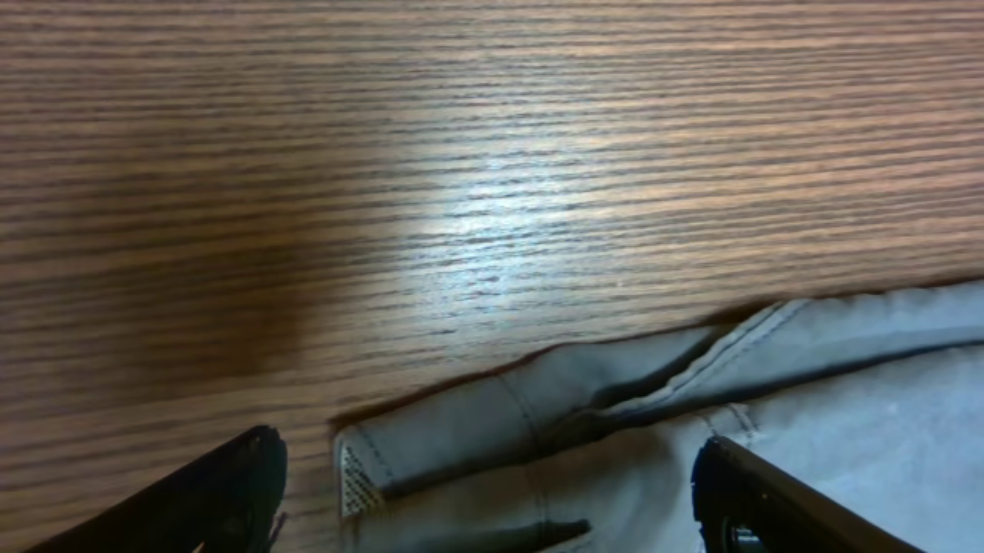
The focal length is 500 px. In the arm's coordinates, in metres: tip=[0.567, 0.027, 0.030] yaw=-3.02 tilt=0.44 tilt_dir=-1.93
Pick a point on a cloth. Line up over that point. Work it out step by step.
Cloth: pixel (534, 461)
Going straight down, the gripper lands at: (463, 402)
Offset right in the image ≈ 0.017 m
Offset up in the image ≈ -0.014 m
Image right, in the arm's axes = (cos(yaw), sin(yaw)) = (cos(-3.02), sin(-3.02)) = (-0.993, -0.121)
Image up, in the arm's axes = (-sin(yaw), cos(yaw)) = (0.121, -0.993)
Move = offset right × image right + offset up × image up = 0.017 × (-0.993, -0.121) + (-0.014) × (0.121, -0.993) = (-0.019, 0.012) m
New position = tip + move = (0.567, 0.027) + (-0.019, 0.012) = (0.548, 0.039) m
Length of the move = √((-0.019)² + 0.012²) = 0.022 m
Lined up to begin with (within 0.02 m)? 0.022 ≥ 0.02, so no
